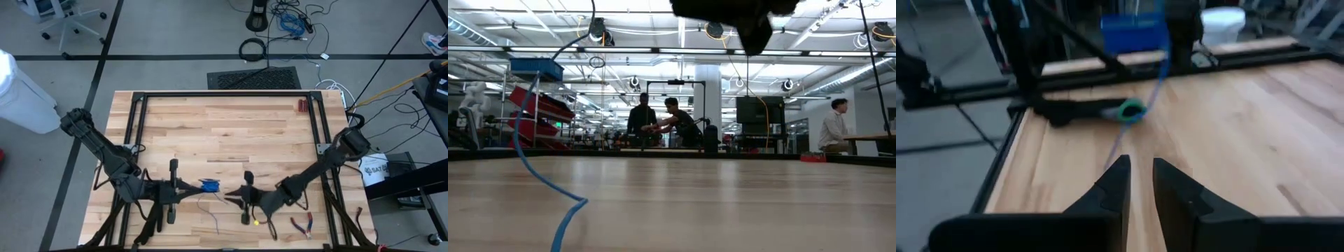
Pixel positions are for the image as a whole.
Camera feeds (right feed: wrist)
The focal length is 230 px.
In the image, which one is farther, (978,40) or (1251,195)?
(978,40)

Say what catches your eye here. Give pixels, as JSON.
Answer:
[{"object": "strand", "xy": [1167, 63]}]

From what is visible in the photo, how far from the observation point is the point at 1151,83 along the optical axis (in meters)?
0.516

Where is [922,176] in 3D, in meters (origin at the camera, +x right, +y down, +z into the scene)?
(-1.228, 0.302, 1.384)

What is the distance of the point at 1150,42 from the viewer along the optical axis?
1837mm

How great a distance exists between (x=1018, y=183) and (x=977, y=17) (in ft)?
7.348

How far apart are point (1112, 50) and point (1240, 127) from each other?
1.641 meters

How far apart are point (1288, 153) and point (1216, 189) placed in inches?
5.20

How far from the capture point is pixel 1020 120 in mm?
440

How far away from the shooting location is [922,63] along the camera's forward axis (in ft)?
1.561

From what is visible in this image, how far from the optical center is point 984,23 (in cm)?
199.5

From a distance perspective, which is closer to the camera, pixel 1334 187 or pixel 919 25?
pixel 1334 187

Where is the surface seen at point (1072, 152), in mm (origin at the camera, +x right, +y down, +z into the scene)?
(-76, 39, 354)

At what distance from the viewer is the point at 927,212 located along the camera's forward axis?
3.842 ft

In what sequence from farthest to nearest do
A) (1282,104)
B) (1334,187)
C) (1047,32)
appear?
(1047,32)
(1282,104)
(1334,187)

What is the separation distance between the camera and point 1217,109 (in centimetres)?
41.6

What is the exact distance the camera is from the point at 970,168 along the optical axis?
55.42 inches

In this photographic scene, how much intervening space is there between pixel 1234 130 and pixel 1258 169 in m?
0.083
